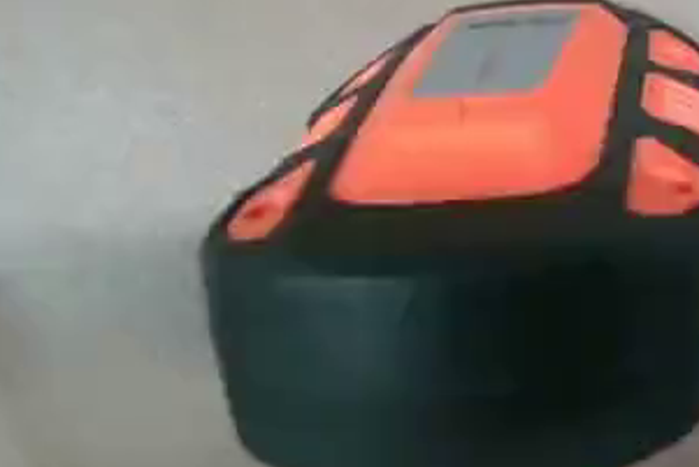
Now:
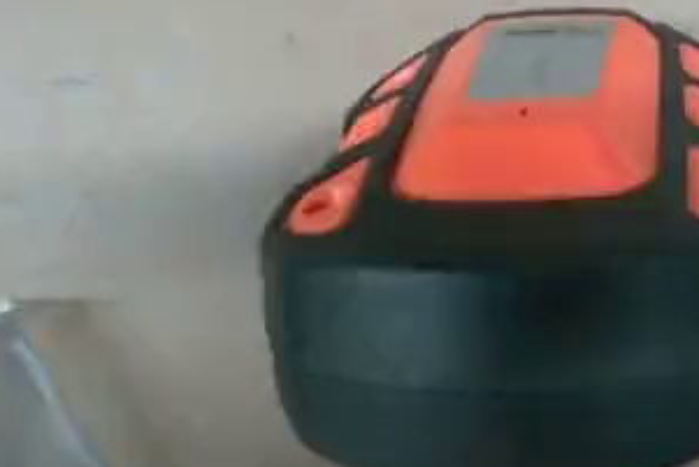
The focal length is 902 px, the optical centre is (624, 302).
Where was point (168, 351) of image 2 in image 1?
[54, 345]
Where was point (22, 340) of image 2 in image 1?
out of view
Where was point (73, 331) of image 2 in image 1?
out of view
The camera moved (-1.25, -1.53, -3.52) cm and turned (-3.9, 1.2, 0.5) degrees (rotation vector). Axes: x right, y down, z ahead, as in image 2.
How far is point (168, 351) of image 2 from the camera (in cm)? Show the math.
Match in image 1: (54, 345)
Lens distortion: too large to triangulate
Depth by eye ≈ 23.0 cm
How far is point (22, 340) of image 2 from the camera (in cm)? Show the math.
Match in image 1: out of view, so can't triangulate
Depth by eye ≈ 22.9 cm
